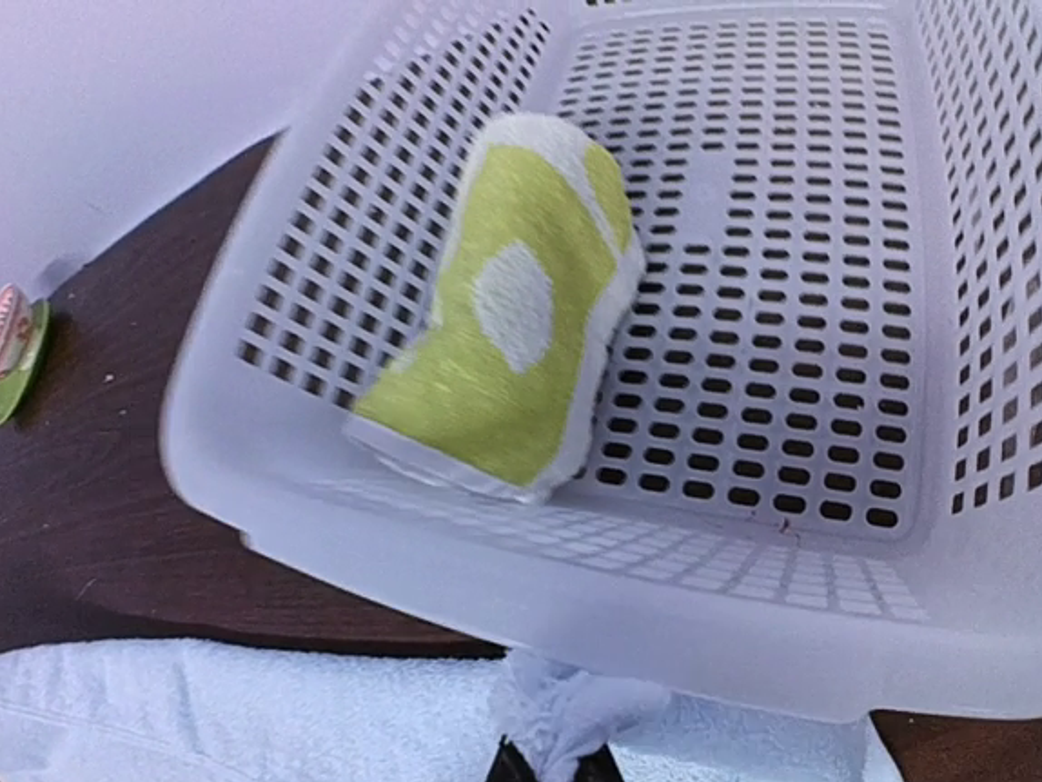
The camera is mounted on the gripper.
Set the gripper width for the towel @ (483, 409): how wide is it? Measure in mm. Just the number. 66
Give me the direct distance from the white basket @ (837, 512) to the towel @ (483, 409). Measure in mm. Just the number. 120
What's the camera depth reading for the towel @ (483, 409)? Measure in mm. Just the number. 181
